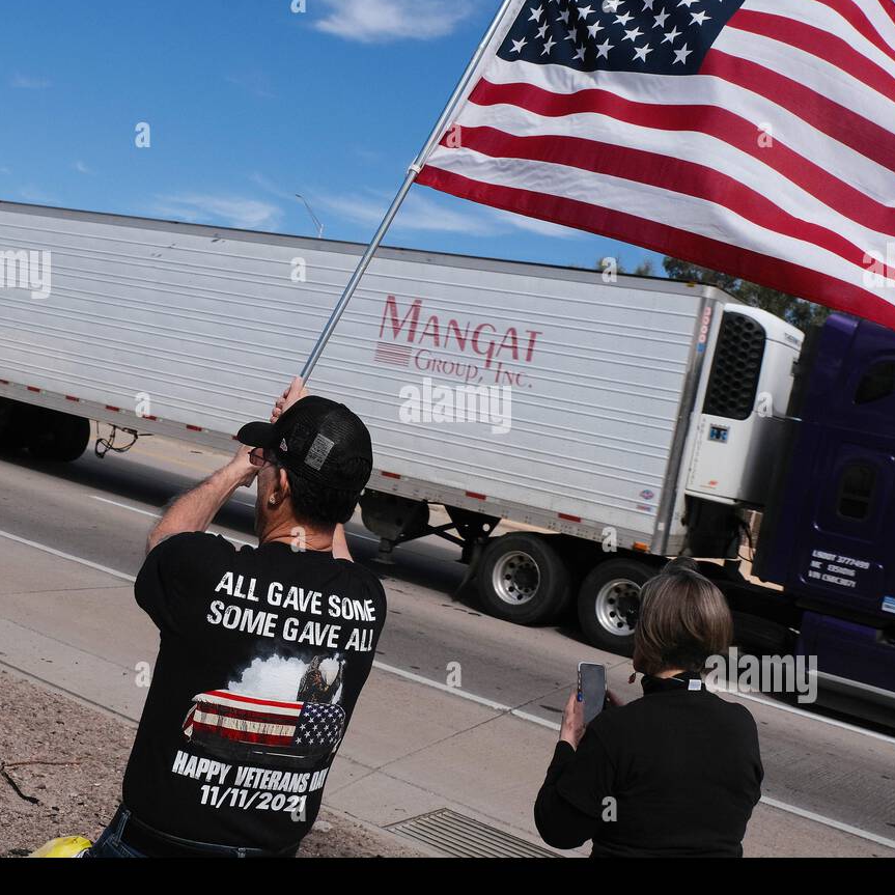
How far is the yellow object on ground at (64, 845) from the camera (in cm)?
232.2
